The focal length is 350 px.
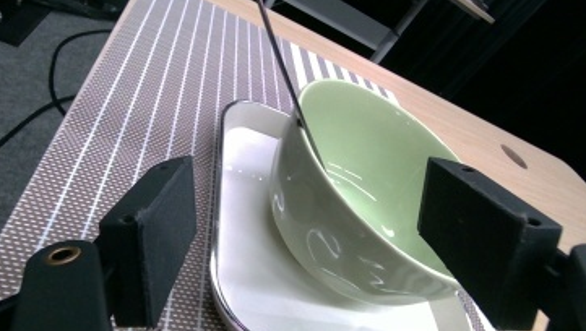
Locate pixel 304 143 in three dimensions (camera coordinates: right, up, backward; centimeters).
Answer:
(0.4, 0.9, -13.8)

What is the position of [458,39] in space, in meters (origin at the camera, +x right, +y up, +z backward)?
(1.121, 0.855, -2.408)

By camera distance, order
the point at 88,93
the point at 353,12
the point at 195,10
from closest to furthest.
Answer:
the point at 88,93 → the point at 195,10 → the point at 353,12

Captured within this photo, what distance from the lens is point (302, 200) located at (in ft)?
0.468

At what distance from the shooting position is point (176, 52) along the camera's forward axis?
25.9 cm

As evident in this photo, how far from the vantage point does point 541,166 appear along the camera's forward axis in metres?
0.587

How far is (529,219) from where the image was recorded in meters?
0.070

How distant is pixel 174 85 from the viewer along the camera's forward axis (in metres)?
0.232

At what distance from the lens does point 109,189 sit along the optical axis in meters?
0.158

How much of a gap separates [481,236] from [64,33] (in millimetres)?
1506

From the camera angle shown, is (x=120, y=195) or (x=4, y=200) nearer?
(x=120, y=195)

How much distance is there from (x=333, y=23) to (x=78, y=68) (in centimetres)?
138.7

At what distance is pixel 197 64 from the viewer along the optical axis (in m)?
0.263

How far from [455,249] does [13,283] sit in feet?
0.458

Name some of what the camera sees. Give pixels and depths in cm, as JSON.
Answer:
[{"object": "bowl", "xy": [364, 189], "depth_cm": 23.0}, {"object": "white plate", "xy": [258, 286], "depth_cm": 16.4}]

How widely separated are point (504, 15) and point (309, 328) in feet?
9.139

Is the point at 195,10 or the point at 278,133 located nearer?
the point at 278,133

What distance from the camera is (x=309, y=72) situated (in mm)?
358
